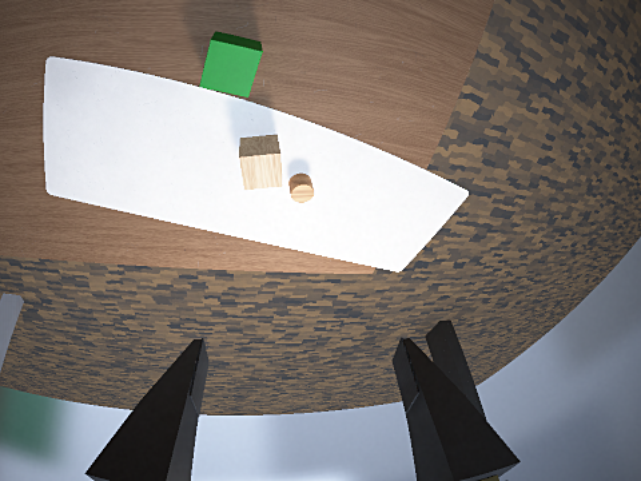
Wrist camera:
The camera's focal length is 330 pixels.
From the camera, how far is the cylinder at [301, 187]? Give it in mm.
About 416 mm.

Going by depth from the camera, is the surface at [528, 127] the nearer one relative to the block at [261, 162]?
No.

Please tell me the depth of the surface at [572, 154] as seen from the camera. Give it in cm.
162.8 cm, roughly.

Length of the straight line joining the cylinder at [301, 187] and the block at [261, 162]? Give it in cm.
~7.6 cm

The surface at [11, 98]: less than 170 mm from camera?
No.

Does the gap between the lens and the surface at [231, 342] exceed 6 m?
No.

